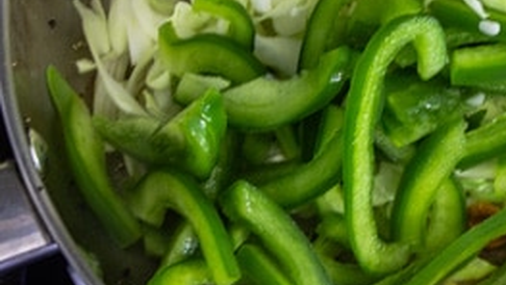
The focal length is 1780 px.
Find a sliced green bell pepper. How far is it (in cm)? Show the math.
Location: (366, 128)
Opposite edges: (358, 262), (401, 18)
Size in the image = √((401 − 358)² + (262 − 18)²) = 248 px
Real size ≈ 6.6 cm
Distance = focal length × real size ÷ size in the image = 1780 × 6.6 ÷ 248 = 47.4 cm
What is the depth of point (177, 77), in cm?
49.5
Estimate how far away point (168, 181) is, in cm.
47.1
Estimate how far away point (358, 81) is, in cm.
46.9
